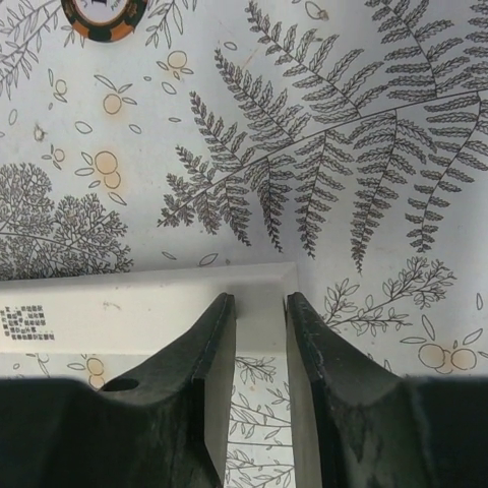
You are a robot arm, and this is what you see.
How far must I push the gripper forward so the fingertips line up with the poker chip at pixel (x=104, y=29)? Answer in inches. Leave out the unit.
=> 3.7
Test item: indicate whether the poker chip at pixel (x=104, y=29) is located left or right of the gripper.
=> left
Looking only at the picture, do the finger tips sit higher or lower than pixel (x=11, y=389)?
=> higher
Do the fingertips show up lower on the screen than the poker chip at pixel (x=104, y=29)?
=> yes
